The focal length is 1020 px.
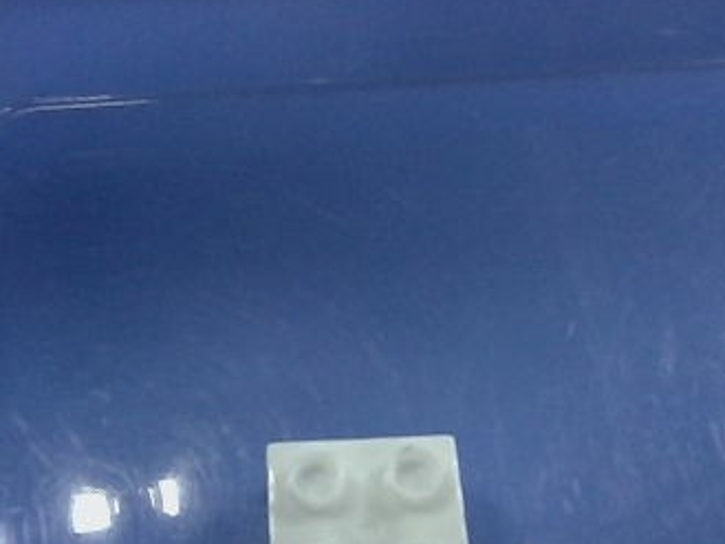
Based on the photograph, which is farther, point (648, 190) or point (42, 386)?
point (648, 190)

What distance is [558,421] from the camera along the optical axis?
19.8cm

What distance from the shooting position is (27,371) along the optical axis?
198mm

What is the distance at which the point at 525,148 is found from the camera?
0.764 ft

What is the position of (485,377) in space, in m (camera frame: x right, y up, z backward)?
(0.024, -0.021, -0.202)

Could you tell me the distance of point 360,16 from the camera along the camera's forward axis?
0.23m

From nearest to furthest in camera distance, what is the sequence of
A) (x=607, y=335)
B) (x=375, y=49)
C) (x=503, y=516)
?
(x=503, y=516) < (x=607, y=335) < (x=375, y=49)

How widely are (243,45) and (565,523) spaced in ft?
0.41

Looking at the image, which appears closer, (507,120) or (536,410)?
(536,410)

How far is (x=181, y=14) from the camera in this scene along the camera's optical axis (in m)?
0.22

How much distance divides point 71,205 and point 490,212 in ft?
0.29

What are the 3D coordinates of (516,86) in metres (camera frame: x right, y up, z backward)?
(0.035, 0.042, -0.243)

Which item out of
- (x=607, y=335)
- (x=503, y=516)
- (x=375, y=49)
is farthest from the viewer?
(x=375, y=49)

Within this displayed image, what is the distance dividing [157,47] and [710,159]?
0.12 metres

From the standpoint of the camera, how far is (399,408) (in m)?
0.20

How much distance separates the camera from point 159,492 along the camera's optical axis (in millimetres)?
186

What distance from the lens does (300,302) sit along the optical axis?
0.687 ft

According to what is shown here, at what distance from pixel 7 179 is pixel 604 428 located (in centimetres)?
13.6

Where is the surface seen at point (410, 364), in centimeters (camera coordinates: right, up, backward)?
(1.0, -1.8, -20.3)

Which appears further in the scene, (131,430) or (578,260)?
(578,260)

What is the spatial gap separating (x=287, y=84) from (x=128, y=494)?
103 millimetres

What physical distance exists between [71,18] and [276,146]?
0.168 feet

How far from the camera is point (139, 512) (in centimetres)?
18.4
